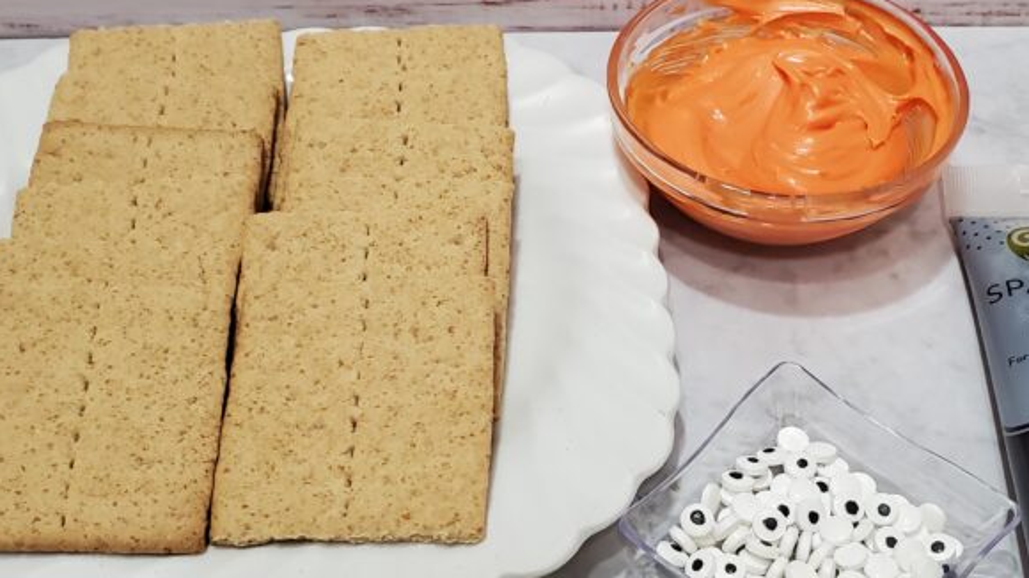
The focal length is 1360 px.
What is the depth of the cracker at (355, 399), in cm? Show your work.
Edges: (355, 218), (355, 543)
Actual size ≈ 7.2 cm
Size in the image = 543 - 218 = 325 px
Depth = focal length * actual size / size in the image = 1360 * 7.2 / 325 = 30.1 cm
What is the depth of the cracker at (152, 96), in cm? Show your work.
Edges: (67, 53), (283, 104)
Actual size ≈ 5.9 cm
Size in the image = sqrt((283 - 67)^2 + (104 - 53)^2) = 222 px
Depth = focal length * actual size / size in the image = 1360 * 5.9 / 222 = 36.1 cm
